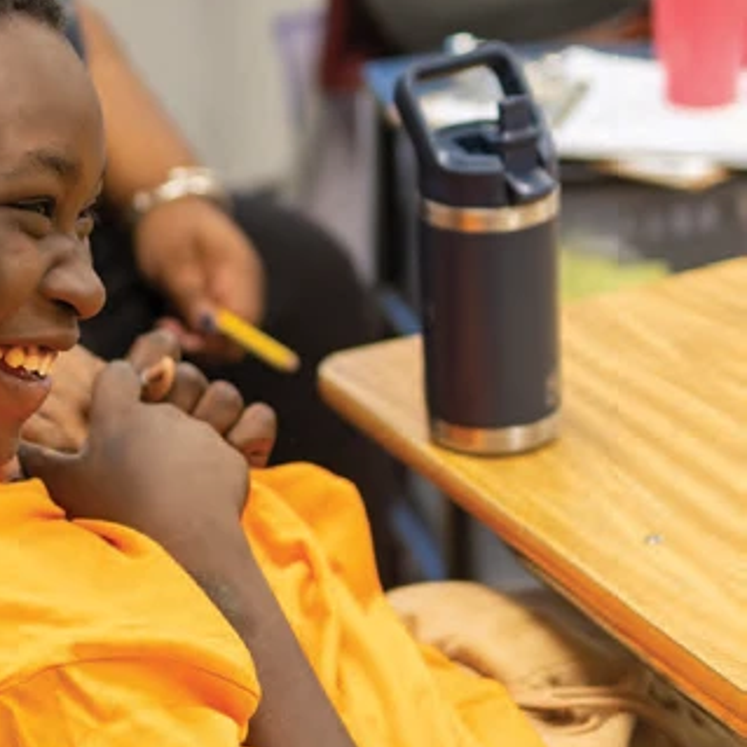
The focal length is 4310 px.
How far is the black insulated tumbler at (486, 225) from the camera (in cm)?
236.3
